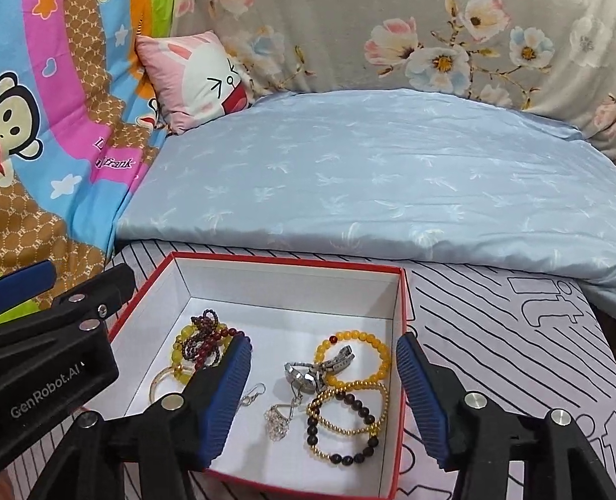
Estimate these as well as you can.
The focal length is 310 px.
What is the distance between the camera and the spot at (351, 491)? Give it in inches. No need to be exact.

6 inches

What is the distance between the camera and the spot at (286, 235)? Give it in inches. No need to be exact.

14 inches

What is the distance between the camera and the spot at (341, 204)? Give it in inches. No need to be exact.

16 inches

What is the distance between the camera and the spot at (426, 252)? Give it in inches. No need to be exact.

13 inches

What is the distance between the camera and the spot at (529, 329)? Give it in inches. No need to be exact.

10 inches

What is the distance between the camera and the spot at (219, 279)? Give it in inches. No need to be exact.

12 inches

